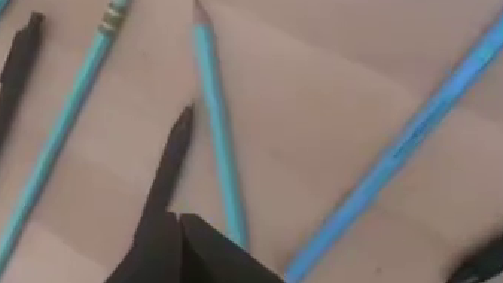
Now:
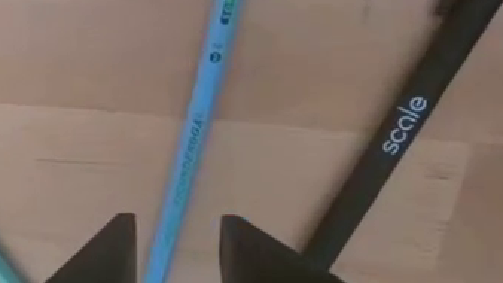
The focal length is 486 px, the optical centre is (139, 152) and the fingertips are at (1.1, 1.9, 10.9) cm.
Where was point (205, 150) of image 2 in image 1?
[436, 128]
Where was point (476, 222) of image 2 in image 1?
out of view
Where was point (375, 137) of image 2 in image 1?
out of view
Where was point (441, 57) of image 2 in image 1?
out of view
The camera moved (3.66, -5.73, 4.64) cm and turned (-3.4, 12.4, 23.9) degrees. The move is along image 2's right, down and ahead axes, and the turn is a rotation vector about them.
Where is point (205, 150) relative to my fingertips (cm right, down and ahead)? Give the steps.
Match in image 1: (436, 128)
Lens distortion: small
Corrected for the turn = (436, 128) rotated by (3.4, -12.4, -23.9) degrees = (275, 15)
Disparity in y = 15 - 150 = -135 px
Pixels from centre = 15 - 152 = -137 px
Depth = (focal length × move down - pixels from centre × move ahead) / disparity = (486 × (-5.73) - (-137) × 4.64) / (-135) = (-2784.78 - (-635.68)) / (-135) = -2149.1 / (-135) = 15.9 cm
Right of the camera = (x - centre x) × depth / focal length = (205 - 139) × 15.9 / 486 = 2.2 cm
Down from the camera = (y - centre y) × depth / focal length = (150 - 152) × 15.9 / 486 = -0.1 cm
From the fingertips = (right, down, depth) - fingertips = (2.2, -0.1, 15.9) - (1.1, 1.9, 10.9) = (1.1, -2.0, 5.0) cm
Is that point where the fingertips would close? no
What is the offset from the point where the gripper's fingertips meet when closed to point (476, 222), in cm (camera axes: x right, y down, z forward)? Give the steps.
Match in image 1: out of view, so can't triangulate
Depth ≈ 15.9 cm
Right of the camera ≈ 11.2 cm
Down from the camera ≈ 2.3 cm
From the fingertips = (right, down, depth) - fingertips = (11.2, 2.3, 15.9) - (1.1, 1.9, 10.9) = (10.1, 0.4, 5.0) cm
Is that point where the fingertips would close? no
